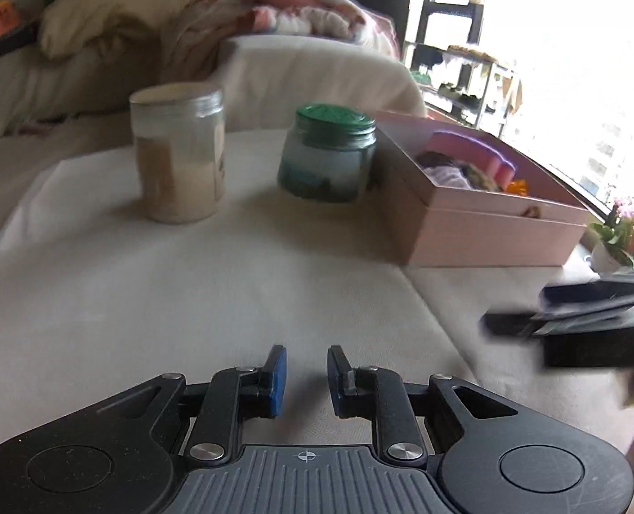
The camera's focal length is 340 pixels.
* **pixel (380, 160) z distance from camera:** 29.0 centimeters
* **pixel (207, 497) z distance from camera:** 4.6 centimeters
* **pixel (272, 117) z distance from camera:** 41.0 centimeters
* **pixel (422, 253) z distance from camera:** 24.0 centimeters
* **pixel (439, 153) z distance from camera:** 33.0 centimeters
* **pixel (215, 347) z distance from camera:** 17.3 centimeters
